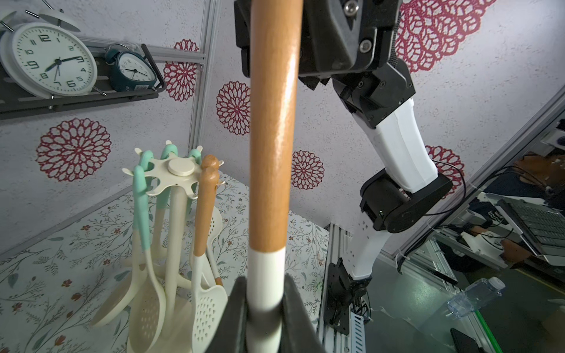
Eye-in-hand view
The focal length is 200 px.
**Question:** How far left or right should I steer the arm to line up with the brown handle @ 272,137? A rough figure will do.
**Answer:** Right 1 mm

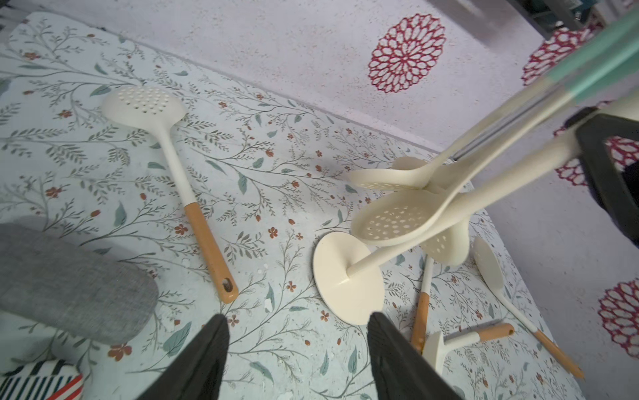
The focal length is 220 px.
**Question:** How far left or right should I steer the arm to line up with the wooden handle @ 207,239? A rough figure will do.
**Answer:** Left 120 mm

